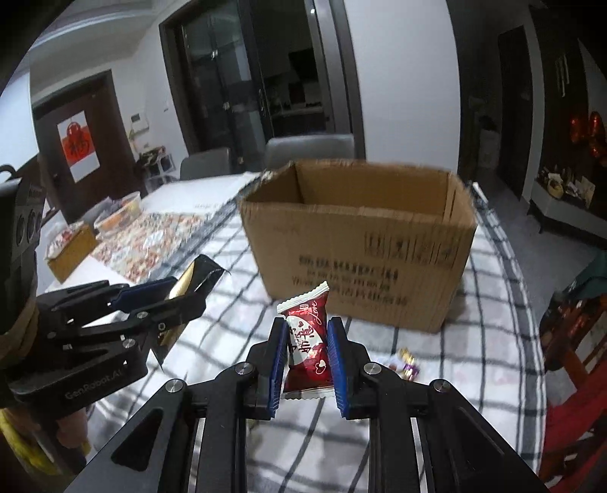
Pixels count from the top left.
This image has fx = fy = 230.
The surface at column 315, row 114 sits 115.4 in from the camera.
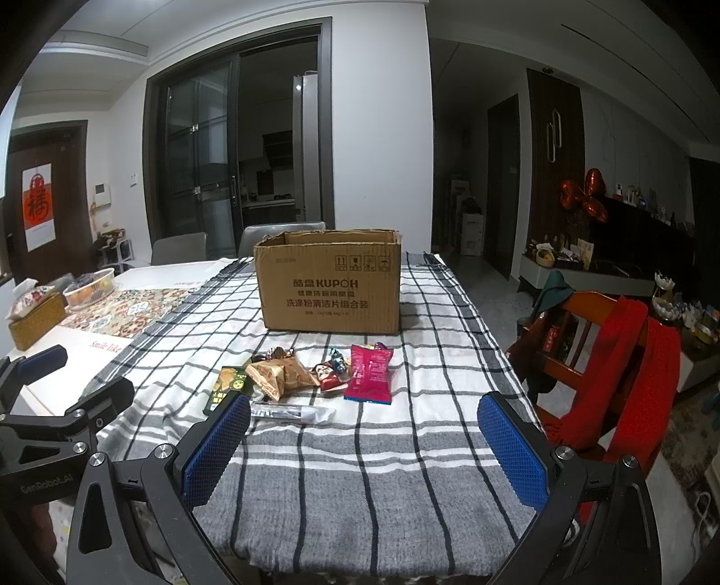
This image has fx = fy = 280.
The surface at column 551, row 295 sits 19.9 in from the camera.
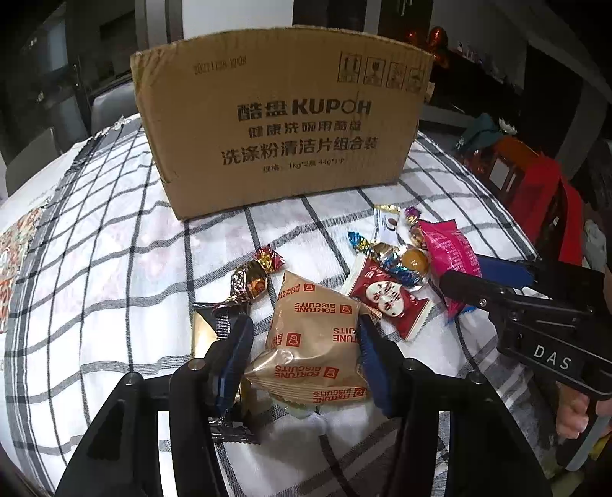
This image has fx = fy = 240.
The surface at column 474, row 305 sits 4.2 in from the camera.
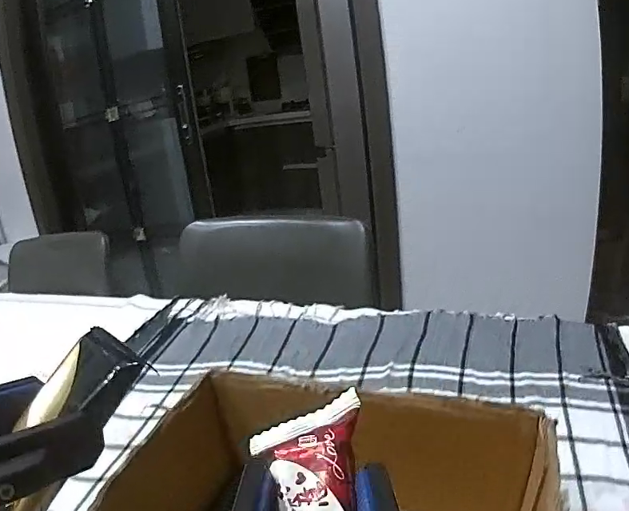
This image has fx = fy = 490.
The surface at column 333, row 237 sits 30.7 in from the camera.
